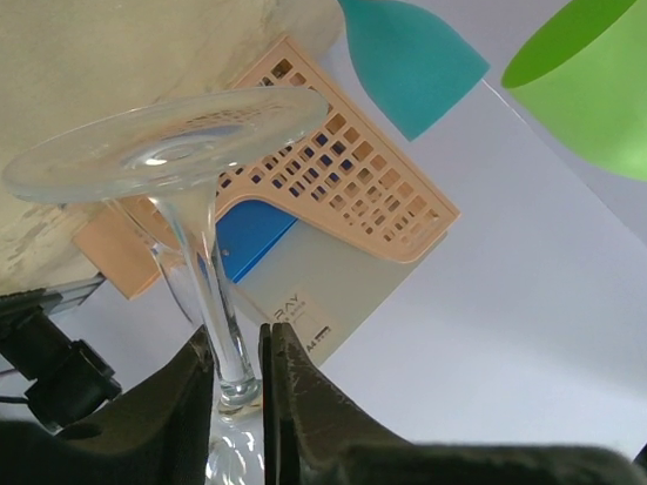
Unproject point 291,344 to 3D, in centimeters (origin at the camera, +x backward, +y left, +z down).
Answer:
(-11.5, 0.8, 2.3)

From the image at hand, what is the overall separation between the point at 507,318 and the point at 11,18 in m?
0.93

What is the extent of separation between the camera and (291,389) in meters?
0.09

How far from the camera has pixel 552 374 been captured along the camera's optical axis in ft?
3.18

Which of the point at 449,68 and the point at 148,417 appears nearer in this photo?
the point at 148,417

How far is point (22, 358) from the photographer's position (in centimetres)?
52.3

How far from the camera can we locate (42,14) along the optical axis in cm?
20.0

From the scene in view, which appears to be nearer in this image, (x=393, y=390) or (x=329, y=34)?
(x=329, y=34)

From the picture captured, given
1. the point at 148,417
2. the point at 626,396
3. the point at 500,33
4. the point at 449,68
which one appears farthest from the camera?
the point at 626,396

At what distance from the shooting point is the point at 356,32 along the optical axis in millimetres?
380

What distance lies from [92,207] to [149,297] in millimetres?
405

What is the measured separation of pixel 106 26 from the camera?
0.25 meters

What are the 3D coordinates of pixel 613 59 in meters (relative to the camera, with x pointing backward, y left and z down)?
(-0.226, -0.123, -0.078)

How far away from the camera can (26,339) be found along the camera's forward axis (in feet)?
1.72

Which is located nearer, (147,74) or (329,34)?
(147,74)

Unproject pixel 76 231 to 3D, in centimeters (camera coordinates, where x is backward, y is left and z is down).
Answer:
(-50.4, 25.9, -1.1)

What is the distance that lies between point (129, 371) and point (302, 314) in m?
0.41

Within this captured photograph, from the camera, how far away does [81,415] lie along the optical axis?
1.702 feet

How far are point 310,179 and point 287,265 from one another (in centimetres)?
13.0

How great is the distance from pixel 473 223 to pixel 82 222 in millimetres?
692

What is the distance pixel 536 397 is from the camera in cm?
96.2

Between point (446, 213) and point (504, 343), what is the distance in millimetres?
490

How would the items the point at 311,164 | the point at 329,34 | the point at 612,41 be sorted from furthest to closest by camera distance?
1. the point at 329,34
2. the point at 311,164
3. the point at 612,41
